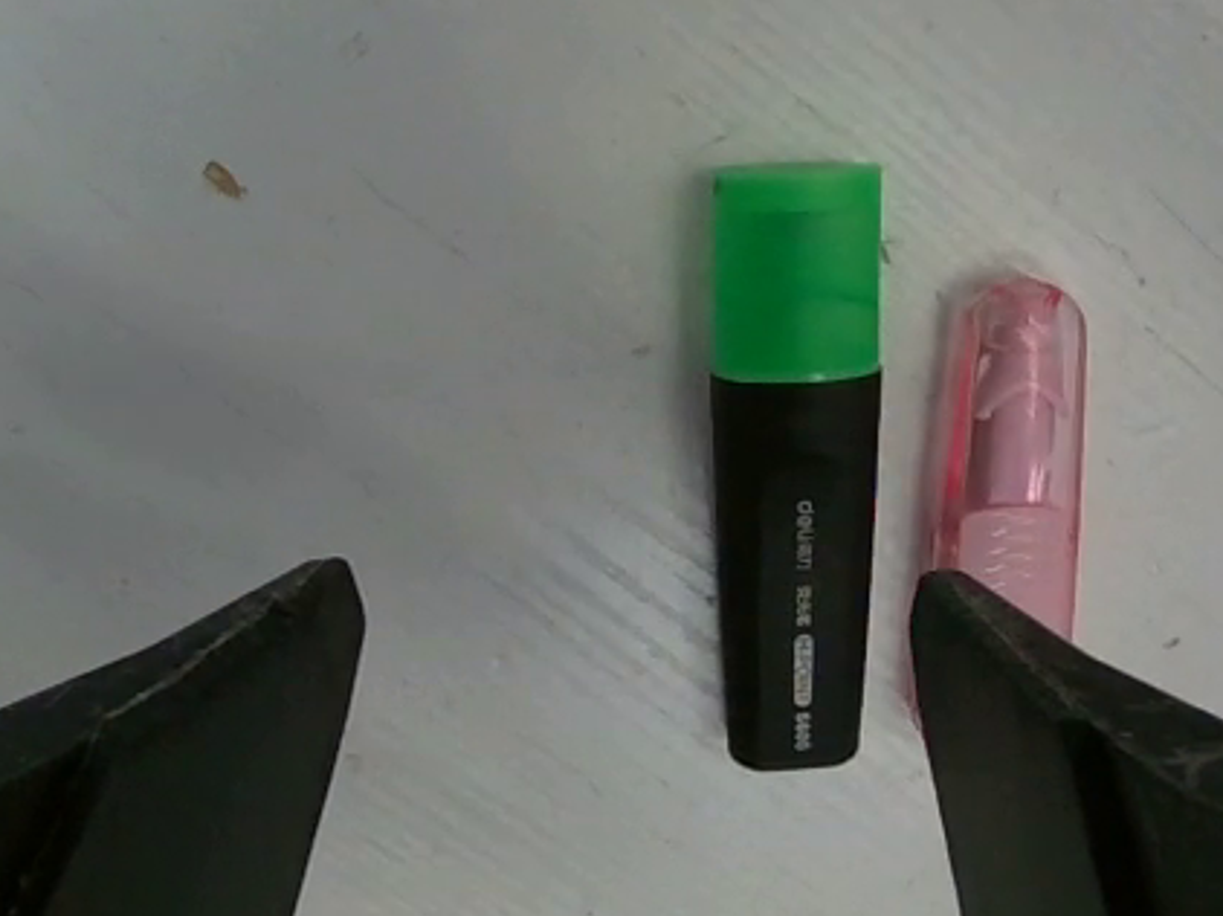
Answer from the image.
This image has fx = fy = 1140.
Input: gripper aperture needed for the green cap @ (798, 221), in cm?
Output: 2.5
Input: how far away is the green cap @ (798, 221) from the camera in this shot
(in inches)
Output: 6.7
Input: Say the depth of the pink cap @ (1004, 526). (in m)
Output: 0.188
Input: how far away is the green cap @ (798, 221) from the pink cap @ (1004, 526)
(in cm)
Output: 6.2
